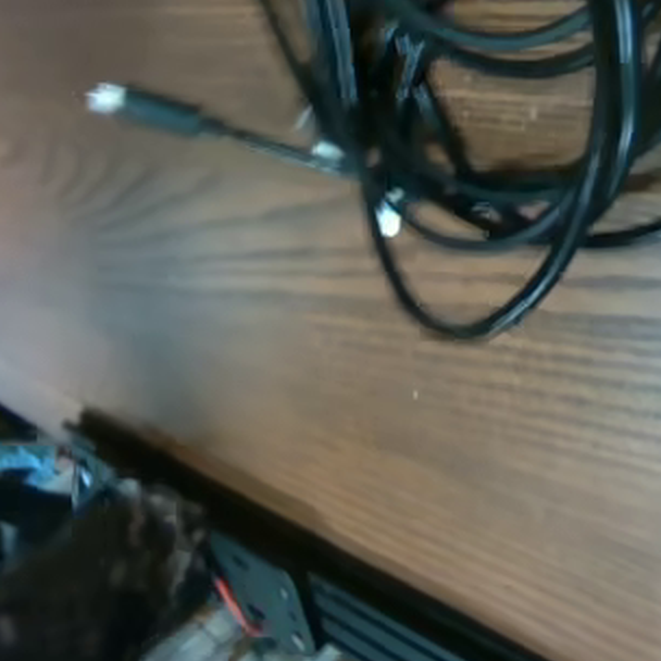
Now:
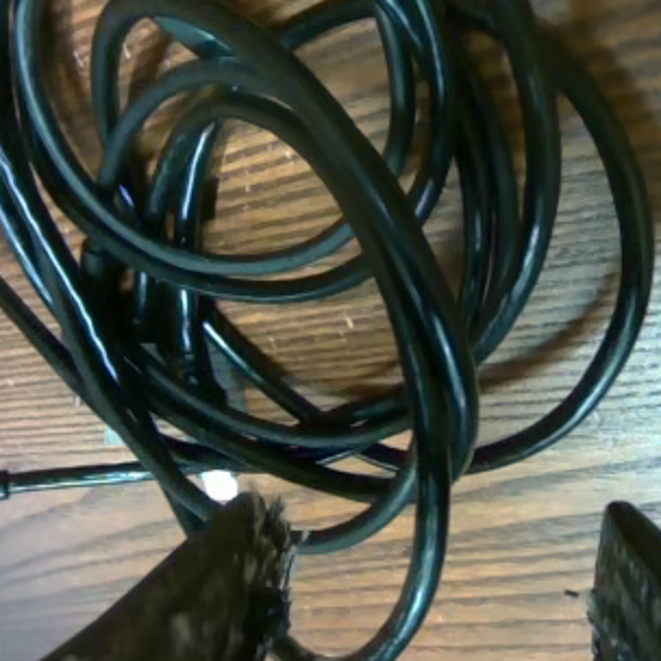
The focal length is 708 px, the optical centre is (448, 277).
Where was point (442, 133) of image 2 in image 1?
out of view
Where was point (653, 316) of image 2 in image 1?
out of view
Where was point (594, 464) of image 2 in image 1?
out of view
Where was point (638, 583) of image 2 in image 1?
on the gripper
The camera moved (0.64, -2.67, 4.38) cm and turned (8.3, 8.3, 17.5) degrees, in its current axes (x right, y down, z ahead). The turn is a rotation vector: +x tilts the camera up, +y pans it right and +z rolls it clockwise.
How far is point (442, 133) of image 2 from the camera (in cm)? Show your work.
In image 1: out of view, so can't triangulate
Depth ≈ 11.6 cm
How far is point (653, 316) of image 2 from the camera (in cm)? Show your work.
In image 1: out of view, so can't triangulate
Depth ≈ 12.9 cm
